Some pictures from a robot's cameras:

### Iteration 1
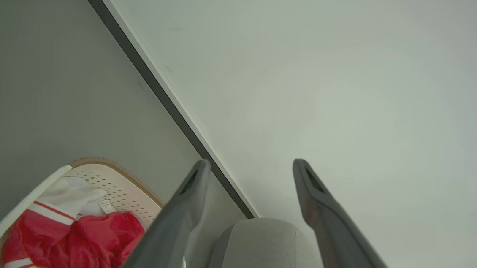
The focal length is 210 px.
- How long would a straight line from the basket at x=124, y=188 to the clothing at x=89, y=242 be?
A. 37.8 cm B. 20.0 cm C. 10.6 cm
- C.

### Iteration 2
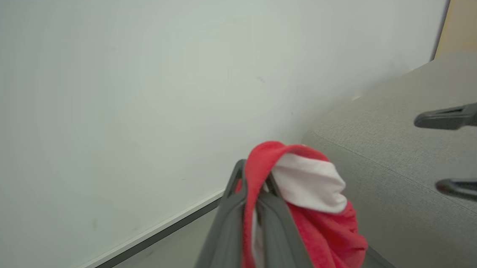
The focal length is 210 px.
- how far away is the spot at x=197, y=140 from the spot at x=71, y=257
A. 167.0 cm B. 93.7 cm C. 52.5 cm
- C.
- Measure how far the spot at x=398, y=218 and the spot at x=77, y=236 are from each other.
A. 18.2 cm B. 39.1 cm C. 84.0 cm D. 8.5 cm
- C.
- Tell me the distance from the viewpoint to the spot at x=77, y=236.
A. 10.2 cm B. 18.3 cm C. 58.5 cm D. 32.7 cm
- C.

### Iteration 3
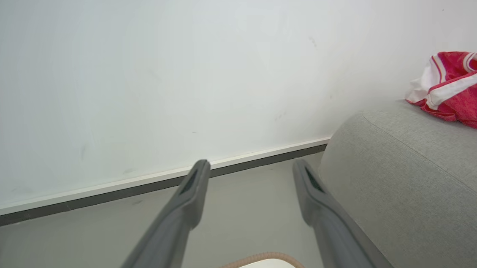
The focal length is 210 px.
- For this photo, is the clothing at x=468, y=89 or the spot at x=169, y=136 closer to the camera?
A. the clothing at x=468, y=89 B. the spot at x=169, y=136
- A.
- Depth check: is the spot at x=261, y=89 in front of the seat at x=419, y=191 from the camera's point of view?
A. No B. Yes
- A.

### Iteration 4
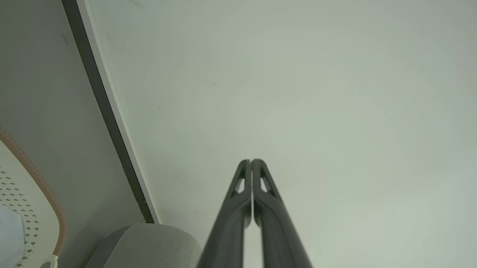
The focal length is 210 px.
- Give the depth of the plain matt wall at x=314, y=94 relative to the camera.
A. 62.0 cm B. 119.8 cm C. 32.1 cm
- A.
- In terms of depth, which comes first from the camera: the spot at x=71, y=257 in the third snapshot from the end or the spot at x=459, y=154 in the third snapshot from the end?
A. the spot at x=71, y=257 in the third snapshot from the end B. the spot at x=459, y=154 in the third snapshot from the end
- B.
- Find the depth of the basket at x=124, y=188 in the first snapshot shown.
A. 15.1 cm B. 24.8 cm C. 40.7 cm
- C.
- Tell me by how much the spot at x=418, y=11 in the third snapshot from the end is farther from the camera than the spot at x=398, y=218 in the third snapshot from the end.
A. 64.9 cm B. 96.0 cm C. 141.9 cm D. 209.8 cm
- A.
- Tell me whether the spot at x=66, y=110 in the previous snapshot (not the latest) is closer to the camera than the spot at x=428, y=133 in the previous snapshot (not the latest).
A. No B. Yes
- A.
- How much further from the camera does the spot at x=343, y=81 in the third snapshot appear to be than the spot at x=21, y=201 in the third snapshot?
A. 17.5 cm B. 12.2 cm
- A.
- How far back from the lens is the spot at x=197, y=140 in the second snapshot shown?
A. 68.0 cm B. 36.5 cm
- A.
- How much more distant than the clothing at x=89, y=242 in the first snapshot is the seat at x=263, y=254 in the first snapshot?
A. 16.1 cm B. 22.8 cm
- B.
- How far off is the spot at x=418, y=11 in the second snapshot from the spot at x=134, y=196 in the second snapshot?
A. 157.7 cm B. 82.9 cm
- A.
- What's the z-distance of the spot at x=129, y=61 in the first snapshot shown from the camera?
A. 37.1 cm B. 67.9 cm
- B.
